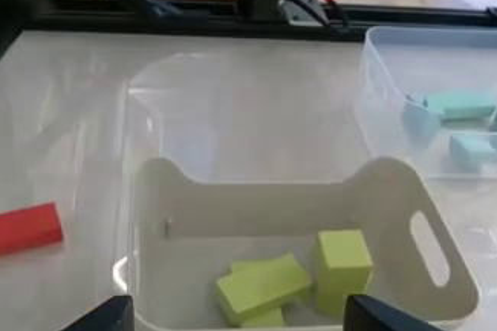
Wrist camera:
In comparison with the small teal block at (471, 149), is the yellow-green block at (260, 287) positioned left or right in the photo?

left

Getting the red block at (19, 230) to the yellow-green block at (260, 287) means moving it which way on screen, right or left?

right

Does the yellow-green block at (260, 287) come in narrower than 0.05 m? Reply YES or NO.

YES

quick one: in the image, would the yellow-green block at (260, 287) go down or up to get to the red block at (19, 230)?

up

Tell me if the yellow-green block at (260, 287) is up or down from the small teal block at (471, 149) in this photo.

down

